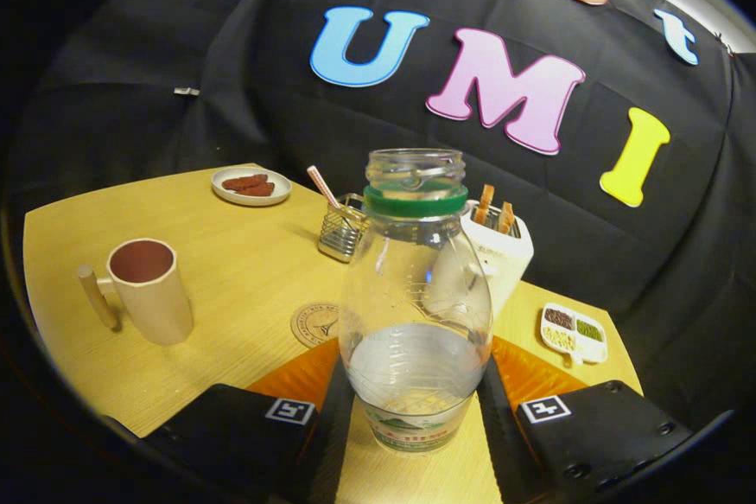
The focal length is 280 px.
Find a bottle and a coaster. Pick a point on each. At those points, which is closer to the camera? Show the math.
Bottle: pixel (415, 304), depth ≈ 8.8 cm
Coaster: pixel (315, 323), depth ≈ 32.0 cm
Depths: 8.8 < 32.0
Closer to the camera: bottle
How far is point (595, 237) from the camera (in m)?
0.640
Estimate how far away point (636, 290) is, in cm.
65.3
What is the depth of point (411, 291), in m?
0.088
